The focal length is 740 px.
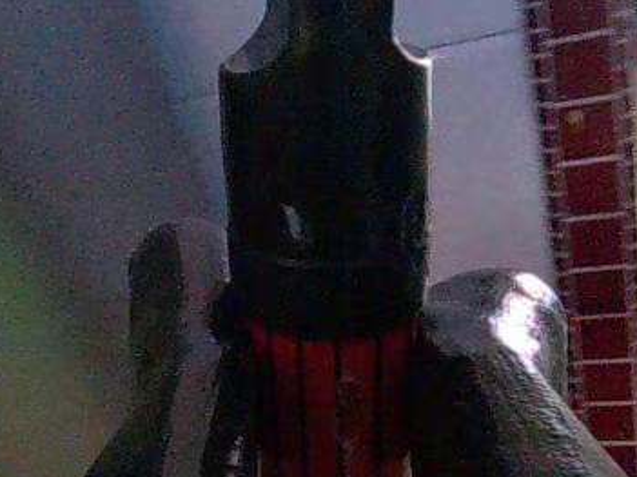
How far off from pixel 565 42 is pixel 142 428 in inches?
22.77

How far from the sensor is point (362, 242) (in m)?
0.077

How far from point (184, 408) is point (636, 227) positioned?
629 mm

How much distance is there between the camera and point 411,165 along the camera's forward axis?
0.249 ft

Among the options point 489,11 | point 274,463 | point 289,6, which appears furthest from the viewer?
point 489,11

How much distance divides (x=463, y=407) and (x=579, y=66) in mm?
567

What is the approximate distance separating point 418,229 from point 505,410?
0.022 meters

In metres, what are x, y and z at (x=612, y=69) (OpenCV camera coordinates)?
(0.223, -0.128, 0.583)

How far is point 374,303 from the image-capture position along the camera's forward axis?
0.081m

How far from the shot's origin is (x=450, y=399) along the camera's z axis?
7.6cm

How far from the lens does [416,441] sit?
0.291ft

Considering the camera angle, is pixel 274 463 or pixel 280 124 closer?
pixel 280 124

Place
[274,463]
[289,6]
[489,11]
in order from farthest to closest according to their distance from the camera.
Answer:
1. [489,11]
2. [274,463]
3. [289,6]

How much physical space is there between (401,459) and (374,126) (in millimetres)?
45

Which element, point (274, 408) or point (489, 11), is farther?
point (489, 11)

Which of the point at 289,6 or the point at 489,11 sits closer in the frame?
the point at 289,6

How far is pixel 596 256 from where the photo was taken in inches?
25.58

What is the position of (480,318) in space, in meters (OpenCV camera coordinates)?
(0.018, 0.009, 0.086)

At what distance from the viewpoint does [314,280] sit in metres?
0.078

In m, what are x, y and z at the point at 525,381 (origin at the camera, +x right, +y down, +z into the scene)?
(0.020, 0.014, 0.073)

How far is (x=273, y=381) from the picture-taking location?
8.7 centimetres

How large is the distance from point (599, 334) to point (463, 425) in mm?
658

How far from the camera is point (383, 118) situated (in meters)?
0.072
